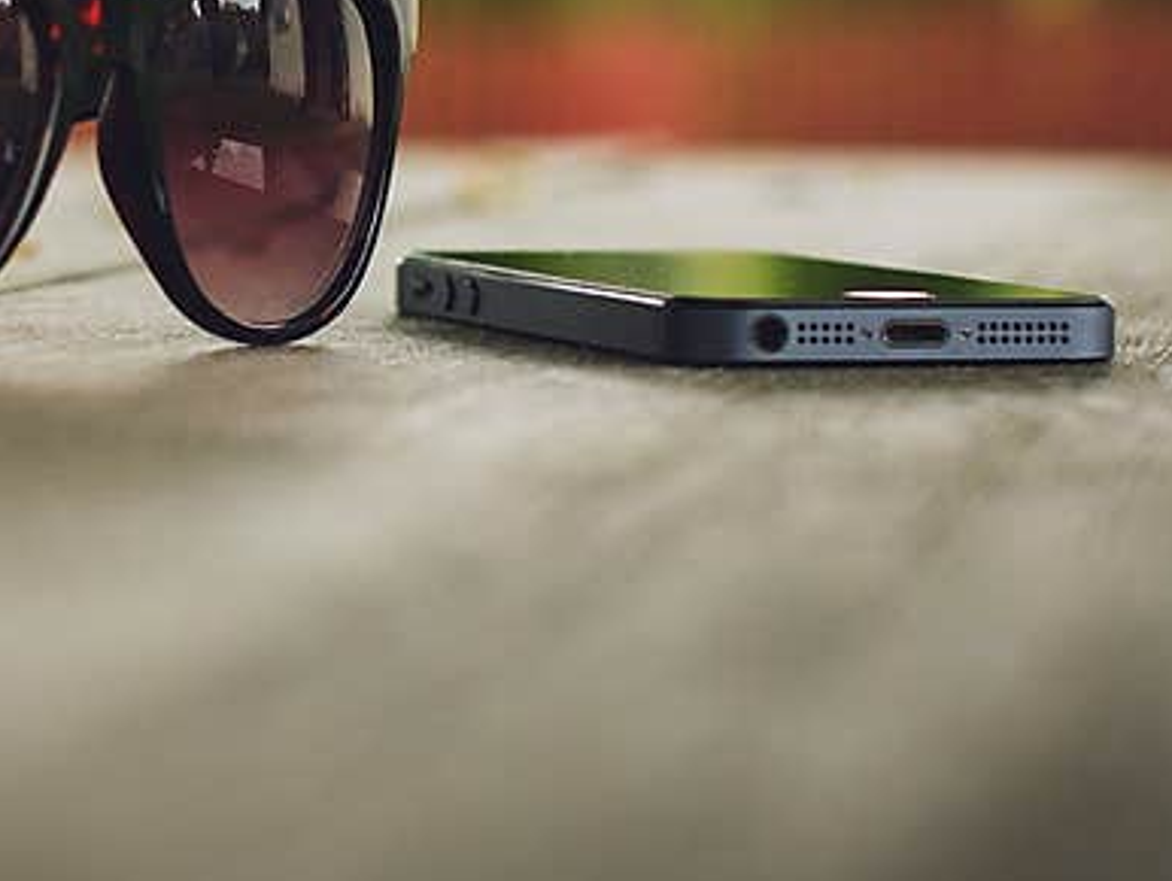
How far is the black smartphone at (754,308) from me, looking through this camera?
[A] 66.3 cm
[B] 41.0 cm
[B]
